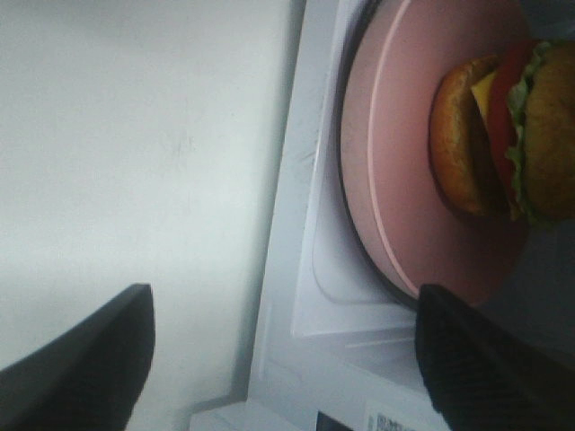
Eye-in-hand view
- Suppose the image is cut in two down the middle and only the right piece is saved. Is the burger in the saved piece? Return JSON.
- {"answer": "yes"}
- Sweeping your eyes across from the right edge, would the burger be seen after or before the midpoint? Return JSON.
- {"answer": "before"}
